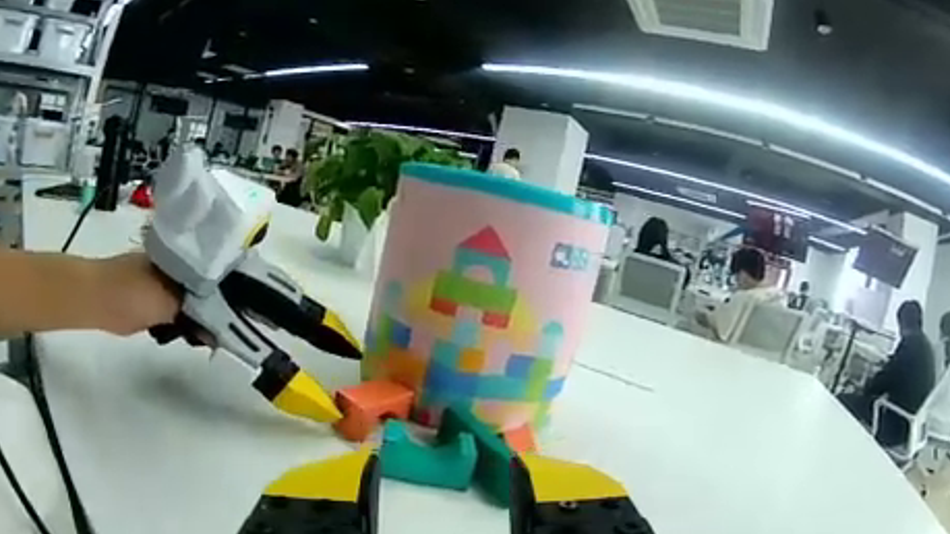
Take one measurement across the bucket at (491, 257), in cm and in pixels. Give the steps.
True size ≈ 17.9 cm
Edges: (376, 277), (583, 330)
Size in pixels = √((583 - 376)² + (330 - 277)²) = 214 px
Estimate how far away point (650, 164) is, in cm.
519.8
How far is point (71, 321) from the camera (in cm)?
22.1
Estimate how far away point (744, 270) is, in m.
2.000
